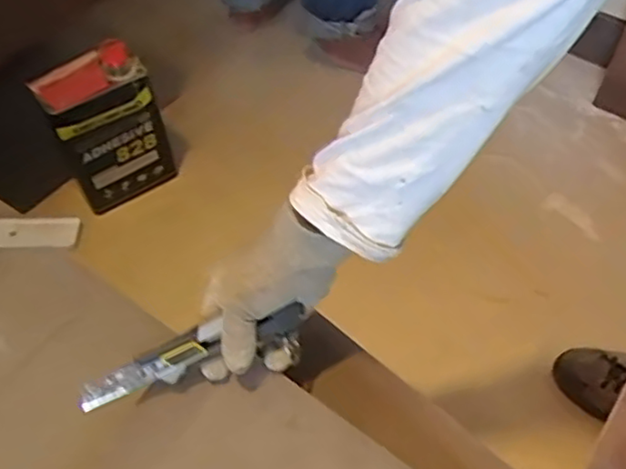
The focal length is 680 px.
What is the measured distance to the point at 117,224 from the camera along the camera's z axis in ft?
4.15

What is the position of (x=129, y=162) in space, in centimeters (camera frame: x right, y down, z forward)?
(-32.5, -12.8, 119.8)

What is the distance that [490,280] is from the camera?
112.7 cm

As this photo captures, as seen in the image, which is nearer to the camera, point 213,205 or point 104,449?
point 104,449

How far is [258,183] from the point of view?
138.1 cm

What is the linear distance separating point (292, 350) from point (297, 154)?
0.88 metres

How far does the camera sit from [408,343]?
42.69 inches

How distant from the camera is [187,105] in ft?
4.36

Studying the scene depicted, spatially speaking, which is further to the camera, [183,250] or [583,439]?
[183,250]

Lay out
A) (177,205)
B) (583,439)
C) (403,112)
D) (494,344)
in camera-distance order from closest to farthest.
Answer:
(403,112), (583,439), (494,344), (177,205)

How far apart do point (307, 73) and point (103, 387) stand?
0.97 m

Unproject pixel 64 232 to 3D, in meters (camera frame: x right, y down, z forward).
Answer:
(-0.270, -0.002, 0.734)

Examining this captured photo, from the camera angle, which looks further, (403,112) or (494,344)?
(494,344)

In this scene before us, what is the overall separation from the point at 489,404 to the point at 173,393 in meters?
0.53

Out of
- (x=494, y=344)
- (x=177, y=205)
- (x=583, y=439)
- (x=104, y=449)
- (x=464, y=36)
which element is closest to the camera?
(x=464, y=36)

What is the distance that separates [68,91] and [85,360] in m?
0.55

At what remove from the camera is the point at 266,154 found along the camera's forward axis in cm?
138.5

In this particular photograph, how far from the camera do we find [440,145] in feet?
1.36

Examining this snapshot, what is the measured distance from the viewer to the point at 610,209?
45.69 inches

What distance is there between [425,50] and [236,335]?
268 mm

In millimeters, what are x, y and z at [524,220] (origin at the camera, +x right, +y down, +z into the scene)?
(362, -24, 1158)

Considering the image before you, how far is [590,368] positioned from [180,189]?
2.560 ft

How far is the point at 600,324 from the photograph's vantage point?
1.12 metres
